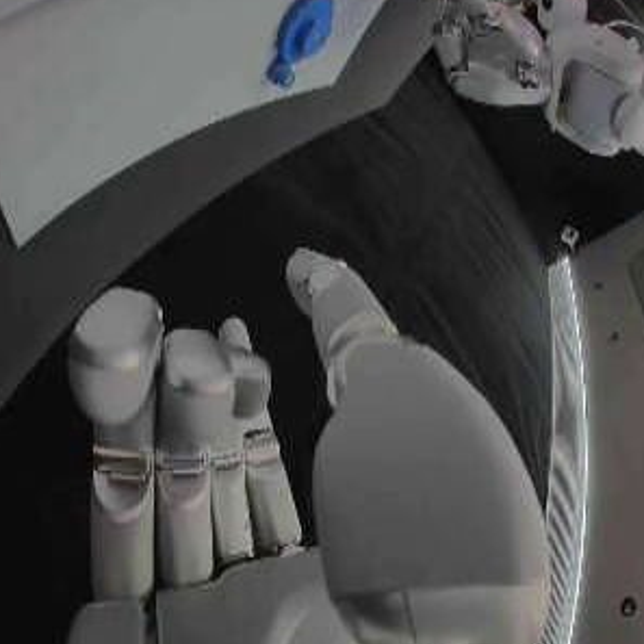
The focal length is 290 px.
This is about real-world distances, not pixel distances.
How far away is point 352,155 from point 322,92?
2.808 feet

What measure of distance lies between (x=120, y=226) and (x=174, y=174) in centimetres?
6.3

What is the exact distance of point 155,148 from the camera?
189mm

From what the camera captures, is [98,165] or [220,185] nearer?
[98,165]

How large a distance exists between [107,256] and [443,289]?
4.233 feet

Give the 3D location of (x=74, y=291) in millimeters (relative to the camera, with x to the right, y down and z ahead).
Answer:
(-224, -32, 211)

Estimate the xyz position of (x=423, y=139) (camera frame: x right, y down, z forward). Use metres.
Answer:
(0.611, -0.891, 1.623)

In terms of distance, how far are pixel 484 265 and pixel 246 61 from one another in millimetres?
1752

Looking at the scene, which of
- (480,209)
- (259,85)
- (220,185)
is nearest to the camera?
(259,85)

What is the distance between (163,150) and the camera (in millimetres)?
208

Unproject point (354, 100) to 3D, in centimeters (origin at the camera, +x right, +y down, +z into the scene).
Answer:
(6.6, -35.1, 52.8)

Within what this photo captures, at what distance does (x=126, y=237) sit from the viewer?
0.24 meters

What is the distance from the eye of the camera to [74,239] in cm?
17.6

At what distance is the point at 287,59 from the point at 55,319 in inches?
10.98

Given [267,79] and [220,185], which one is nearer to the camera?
[267,79]

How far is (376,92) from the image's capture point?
59.3 centimetres

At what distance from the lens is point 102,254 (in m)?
0.22

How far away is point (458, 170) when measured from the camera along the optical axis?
1792mm

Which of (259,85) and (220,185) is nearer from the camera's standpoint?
(259,85)

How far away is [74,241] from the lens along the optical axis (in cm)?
17.7

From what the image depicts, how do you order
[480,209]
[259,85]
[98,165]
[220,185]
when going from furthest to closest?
1. [480,209]
2. [220,185]
3. [259,85]
4. [98,165]

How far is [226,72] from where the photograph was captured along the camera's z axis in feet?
0.64
